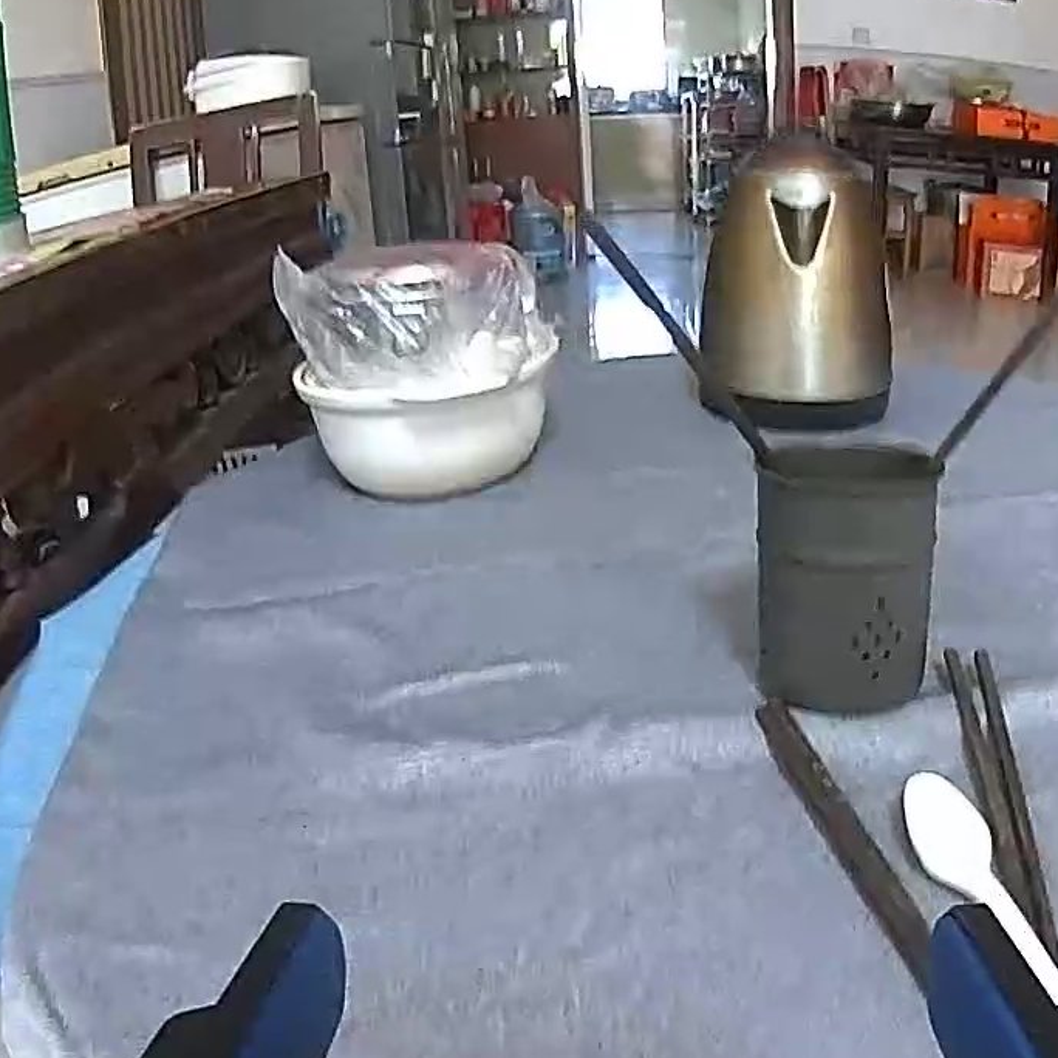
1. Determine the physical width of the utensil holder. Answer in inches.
about 2.9 in
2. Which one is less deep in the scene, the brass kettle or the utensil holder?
the utensil holder
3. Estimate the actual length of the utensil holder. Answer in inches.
about 4.5 in
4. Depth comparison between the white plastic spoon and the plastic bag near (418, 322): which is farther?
the plastic bag
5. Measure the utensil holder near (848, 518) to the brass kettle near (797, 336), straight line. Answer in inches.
about 13.8 in
